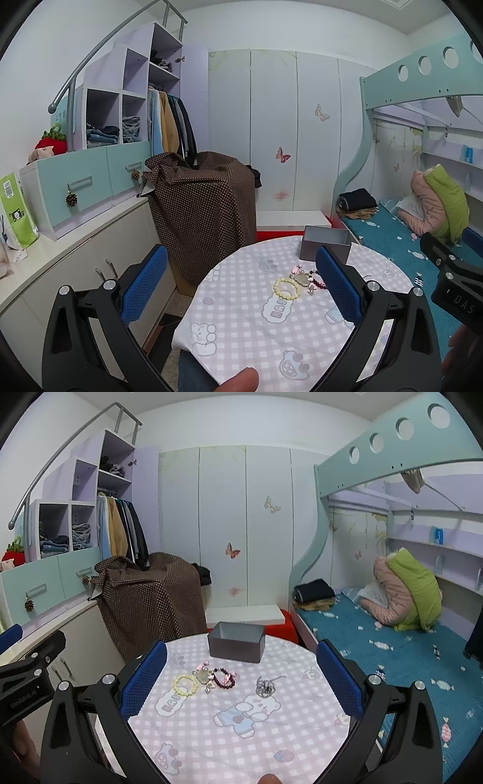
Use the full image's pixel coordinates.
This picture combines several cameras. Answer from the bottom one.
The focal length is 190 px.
The estimated depth of the grey box at column 236, row 643 from the camera is 46.2 cm.
The estimated depth of the spot at pixel column 330, row 694 from the camera is 32.6 cm.
The estimated depth of the tabletop at column 211, row 739 from the camera is 24.9 cm.
The estimated depth of the spot at pixel column 373, row 495 from the camera is 104.2 cm.
The estimated depth of the spot at pixel column 107, row 478 from the camera is 95.2 cm.
The estimated depth of the spot at pixel column 194, row 482 from the camera is 136.6 cm.
Seen from the camera, the spot at pixel column 300, row 549 lies at a depth of 155.6 cm.
